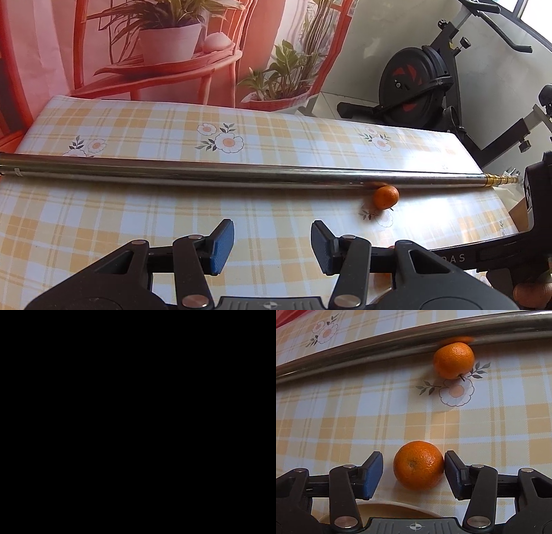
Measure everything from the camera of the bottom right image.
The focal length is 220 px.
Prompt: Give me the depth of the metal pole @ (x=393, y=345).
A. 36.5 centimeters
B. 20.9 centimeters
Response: B

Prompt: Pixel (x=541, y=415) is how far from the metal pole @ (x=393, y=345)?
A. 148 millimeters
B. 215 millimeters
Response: A

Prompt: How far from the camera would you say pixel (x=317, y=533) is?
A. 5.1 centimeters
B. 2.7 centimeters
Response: A

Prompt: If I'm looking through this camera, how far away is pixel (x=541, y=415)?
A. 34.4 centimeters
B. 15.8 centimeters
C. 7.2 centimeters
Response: B

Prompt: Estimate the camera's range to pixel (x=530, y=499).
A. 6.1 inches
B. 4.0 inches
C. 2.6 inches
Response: C

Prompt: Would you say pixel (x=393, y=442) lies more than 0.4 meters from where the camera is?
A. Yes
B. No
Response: B

